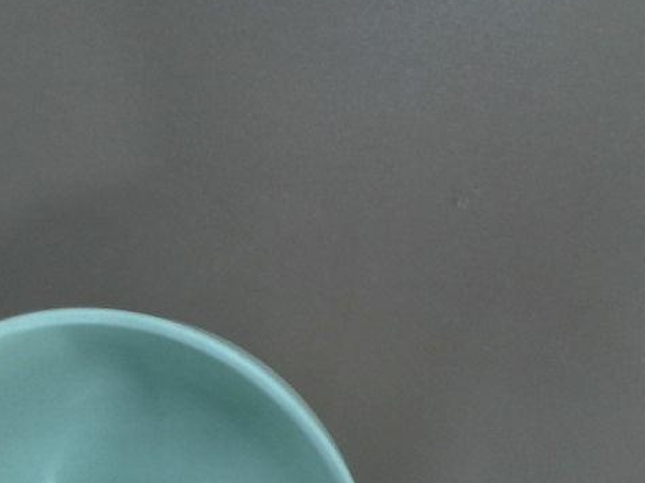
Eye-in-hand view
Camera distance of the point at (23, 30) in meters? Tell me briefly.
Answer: The depth of the point at (23, 30) is 0.196 meters.
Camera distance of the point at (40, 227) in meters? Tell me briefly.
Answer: The depth of the point at (40, 227) is 0.198 meters.
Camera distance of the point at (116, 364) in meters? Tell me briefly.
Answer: The depth of the point at (116, 364) is 0.187 meters.
